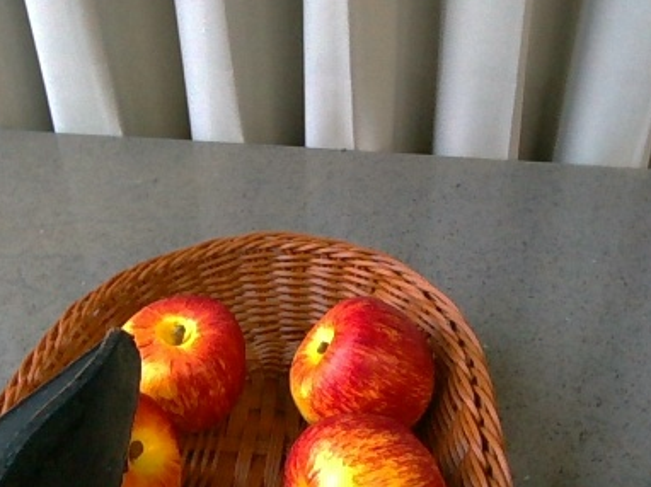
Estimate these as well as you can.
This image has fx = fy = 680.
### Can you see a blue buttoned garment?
No.

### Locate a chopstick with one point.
I can't find the chopstick in this picture.

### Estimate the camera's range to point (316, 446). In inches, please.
I'd estimate 11.4 inches.

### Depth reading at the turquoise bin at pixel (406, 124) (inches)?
This photo doesn't show any turquoise bin.

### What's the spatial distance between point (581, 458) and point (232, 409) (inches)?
Best guess: 7.9 inches.

